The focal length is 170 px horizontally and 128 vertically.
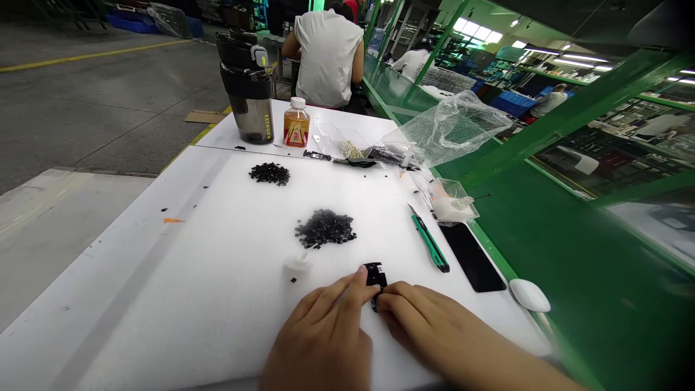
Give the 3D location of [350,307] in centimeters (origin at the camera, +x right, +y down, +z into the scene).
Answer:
(0.9, 13.8, 15.6)

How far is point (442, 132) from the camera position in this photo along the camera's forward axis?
0.294 meters

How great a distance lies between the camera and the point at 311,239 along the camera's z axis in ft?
0.815

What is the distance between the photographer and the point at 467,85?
164.9 cm

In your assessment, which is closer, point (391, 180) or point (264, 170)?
point (264, 170)

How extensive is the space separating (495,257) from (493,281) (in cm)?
8.6

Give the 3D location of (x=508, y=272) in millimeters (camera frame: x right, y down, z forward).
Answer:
(316, 195, 318)

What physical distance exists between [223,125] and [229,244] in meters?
0.437

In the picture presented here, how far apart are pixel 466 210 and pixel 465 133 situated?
0.230 metres

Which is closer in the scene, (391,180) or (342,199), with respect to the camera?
(342,199)

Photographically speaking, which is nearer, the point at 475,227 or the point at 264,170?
the point at 264,170

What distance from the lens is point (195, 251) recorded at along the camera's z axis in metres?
0.216

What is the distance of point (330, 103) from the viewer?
1243 millimetres

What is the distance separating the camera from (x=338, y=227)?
0.271 m

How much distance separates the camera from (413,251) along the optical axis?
0.900ft

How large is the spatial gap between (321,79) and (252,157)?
3.812ft

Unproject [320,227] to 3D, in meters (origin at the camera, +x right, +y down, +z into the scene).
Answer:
(-0.033, 0.068, 0.263)

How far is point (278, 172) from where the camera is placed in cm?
32.9

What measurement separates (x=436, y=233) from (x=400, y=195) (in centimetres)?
11.8

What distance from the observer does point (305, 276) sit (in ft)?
0.704

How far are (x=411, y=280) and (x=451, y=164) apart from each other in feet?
1.871
